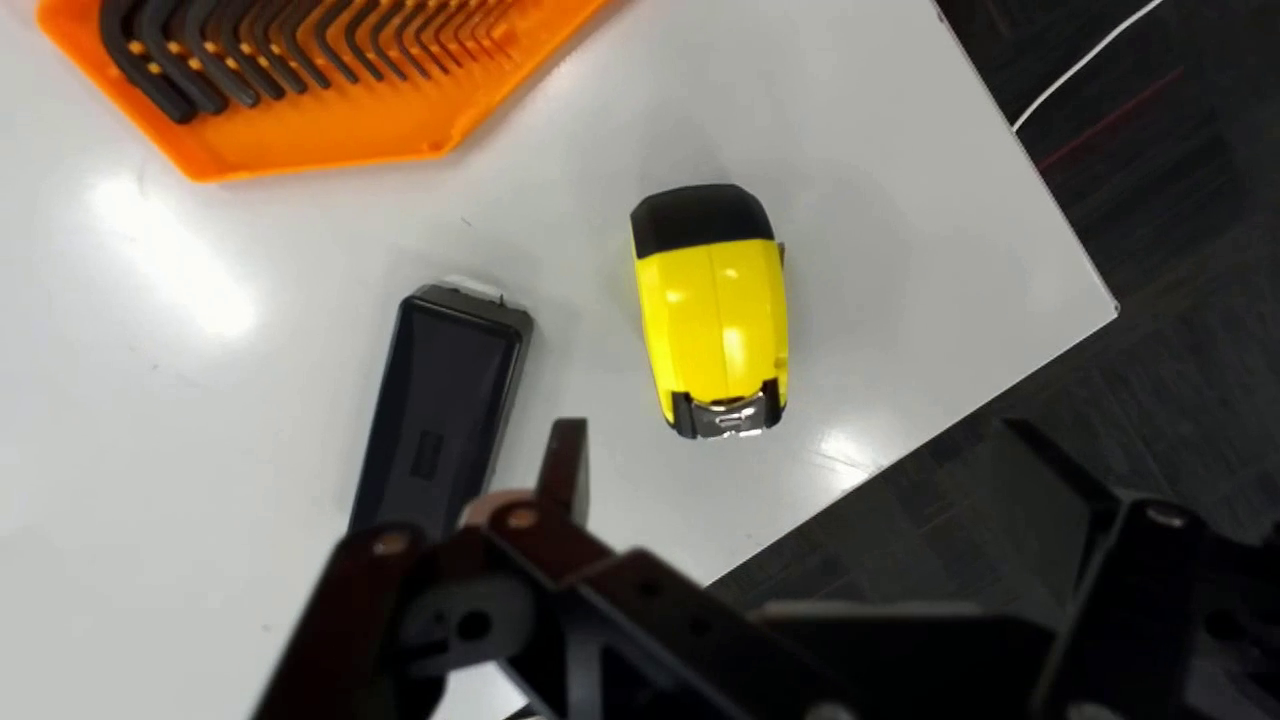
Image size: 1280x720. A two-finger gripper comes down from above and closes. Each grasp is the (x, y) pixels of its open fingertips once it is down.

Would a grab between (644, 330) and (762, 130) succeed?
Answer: No

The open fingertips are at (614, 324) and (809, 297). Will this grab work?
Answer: Yes

